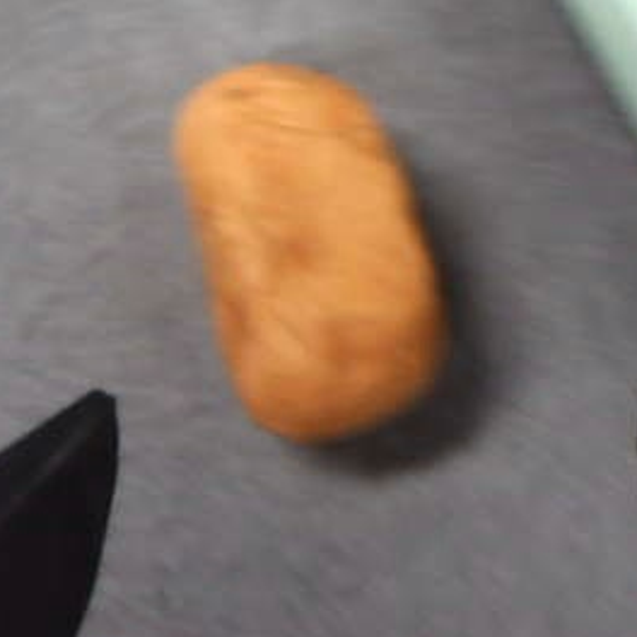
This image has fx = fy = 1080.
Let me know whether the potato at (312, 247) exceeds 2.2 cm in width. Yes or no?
Yes.

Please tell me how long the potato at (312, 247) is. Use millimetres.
~90 mm.

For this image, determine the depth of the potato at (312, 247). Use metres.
~0.231 m.

